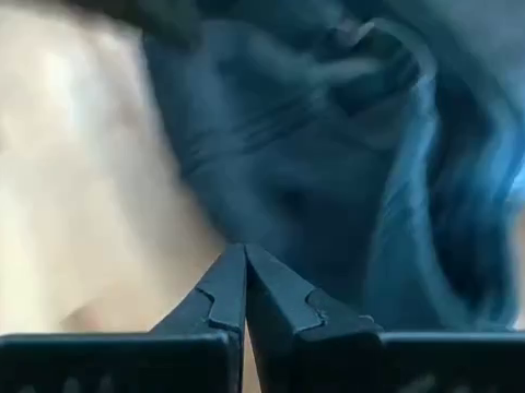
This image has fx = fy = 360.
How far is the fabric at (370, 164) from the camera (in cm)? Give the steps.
Actual size ≈ 15.1 cm
Edges: (179, 164), (522, 164)
Apparent size = 522 − 179 = 343 px
Depth = focal length × actual size / apparent size = 360 × 15.1 / 343 = 15.8 cm
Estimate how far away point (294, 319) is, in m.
0.06
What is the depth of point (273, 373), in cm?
7.4
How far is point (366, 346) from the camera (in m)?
0.04
